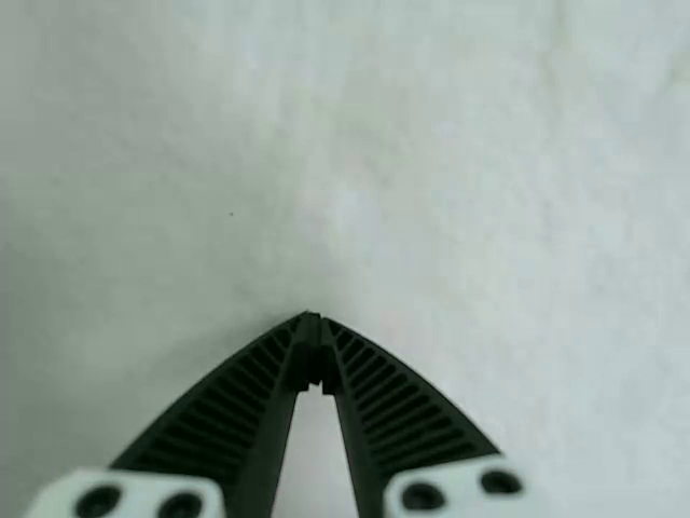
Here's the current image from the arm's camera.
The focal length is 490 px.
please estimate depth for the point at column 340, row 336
From the lens, the point at column 340, row 336 is about 11.3cm away.
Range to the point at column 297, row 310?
The camera sees the point at column 297, row 310 at a depth of 12.4cm.
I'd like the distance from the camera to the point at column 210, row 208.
The point at column 210, row 208 sits 12.0cm from the camera.
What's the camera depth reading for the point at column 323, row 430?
From the lens, the point at column 323, row 430 is about 13.1cm away.
